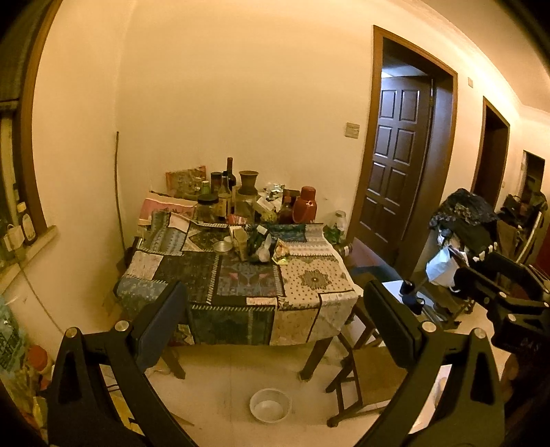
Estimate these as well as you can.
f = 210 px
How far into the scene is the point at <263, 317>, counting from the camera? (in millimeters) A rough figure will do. 560 mm
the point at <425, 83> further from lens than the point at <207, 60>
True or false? True
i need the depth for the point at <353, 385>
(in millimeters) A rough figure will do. 857 mm
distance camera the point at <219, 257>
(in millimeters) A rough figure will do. 717 mm
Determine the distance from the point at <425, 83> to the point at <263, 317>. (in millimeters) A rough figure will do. 2148 mm
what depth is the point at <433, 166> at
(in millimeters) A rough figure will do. 1389 mm
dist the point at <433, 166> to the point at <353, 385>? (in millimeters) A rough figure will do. 1744 mm
